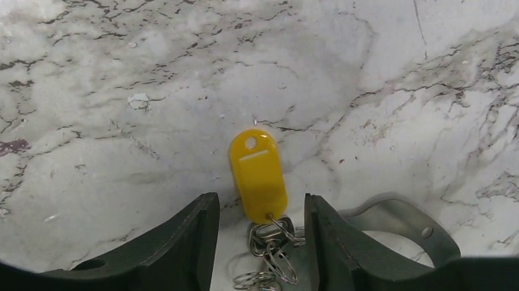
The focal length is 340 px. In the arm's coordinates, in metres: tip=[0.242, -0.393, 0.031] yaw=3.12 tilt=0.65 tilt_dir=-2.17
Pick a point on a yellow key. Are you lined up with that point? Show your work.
Yellow key: pixel (255, 161)
Spot straight below the gripper: (253, 192)
Gap right in the picture ~ 0.002 m
Gap up in the picture ~ 0.014 m
Picture right, in the arm's axes = (cos(yaw), sin(yaw)) = (cos(3.12), sin(3.12)) = (-1.000, 0.022)
Picture up, in the arm's axes = (-sin(yaw), cos(yaw)) = (-0.022, -1.000)
Move = gap right * picture right + gap up * picture up = 0.002 * (-1.000, 0.022) + 0.014 * (-0.022, -1.000) = (-0.002, -0.014) m
Goal = tip + move = (0.242, -0.393) + (-0.002, -0.014) = (0.240, -0.407) m
Length of the move = sqrt((-0.002)**2 + (-0.014)**2) = 0.014 m
Lined up (within 0.02 m)? 0.014 < 0.02, so yes
